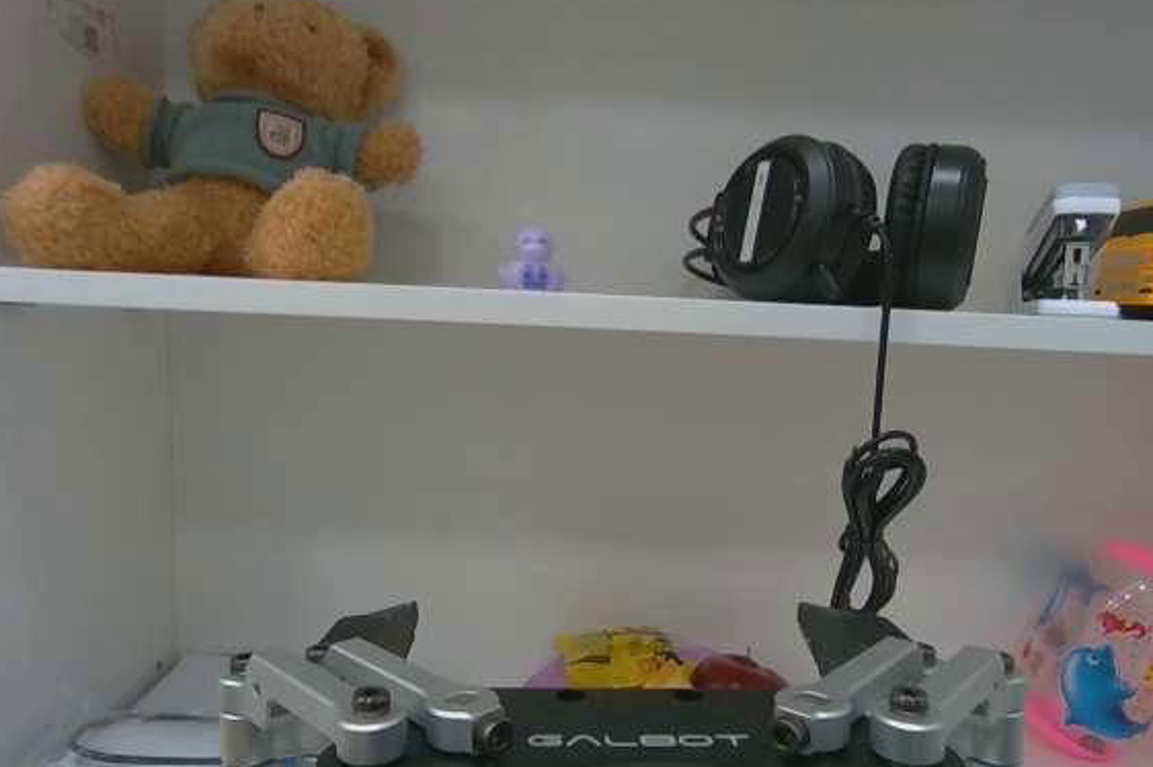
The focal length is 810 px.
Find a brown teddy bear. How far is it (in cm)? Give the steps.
Position in the image: (259, 163)
Edge pixels: (88, 127), (420, 142)
Apparent size = sqrt((420 - 88)^2 + (142 - 127)^2) = 332 px
Actual size: about 22.3 cm
Distance from the camera = focal length * actual size / apparent size = 810 * 22.3 / 332 = 54.4 cm
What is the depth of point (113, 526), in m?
0.59
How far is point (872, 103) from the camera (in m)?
0.63
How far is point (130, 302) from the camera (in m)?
0.42
